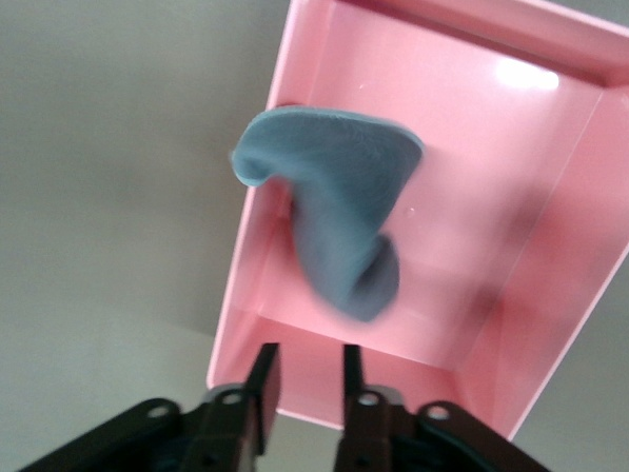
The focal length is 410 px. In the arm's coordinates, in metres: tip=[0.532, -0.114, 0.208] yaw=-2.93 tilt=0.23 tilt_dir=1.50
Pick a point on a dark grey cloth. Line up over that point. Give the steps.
Dark grey cloth: at (337, 209)
Where the gripper would land: (336, 230)
Error right in the picture ≈ 0.002 m
Error up in the picture ≈ 0.018 m
Picture right, in the arm's axes = (cos(yaw), sin(yaw)) = (cos(-2.93), sin(-2.93)) = (-0.978, -0.210)
Picture up, in the arm's axes = (-sin(yaw), cos(yaw)) = (0.210, -0.978)
Move = error right · picture right + error up · picture up = 0.002 · (-0.978, -0.210) + 0.018 · (0.210, -0.978) = (0.002, -0.018) m
Target = tip + move = (0.532, -0.114) + (0.002, -0.018) = (0.534, -0.132) m
Length of the move = √(0.002² + (-0.018)²) = 0.018 m
Lined up before moving (within 0.02 m)? 0.018 < 0.02, so yes
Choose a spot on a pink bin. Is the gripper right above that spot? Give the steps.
Pink bin: at (574, 209)
Where the gripper would land: (336, 230)
Error right in the picture ≈ 0.182 m
Error up in the picture ≈ 0.014 m
Picture right, in the arm's axes = (cos(yaw), sin(yaw)) = (cos(-2.93), sin(-2.93)) = (-0.978, -0.210)
Picture up, in the arm's axes = (-sin(yaw), cos(yaw)) = (0.210, -0.978)
Move = error right · picture right + error up · picture up = 0.182 · (-0.978, -0.210) + 0.014 · (0.210, -0.978) = (-0.175, -0.052) m
Target = tip + move = (0.532, -0.114) + (-0.175, -0.052) = (0.357, -0.166) m
Length of the move = √((-0.175)² + (-0.052)²) = 0.183 m
Lined up (within 0.02 m)? 0.183 ≥ 0.02, so no
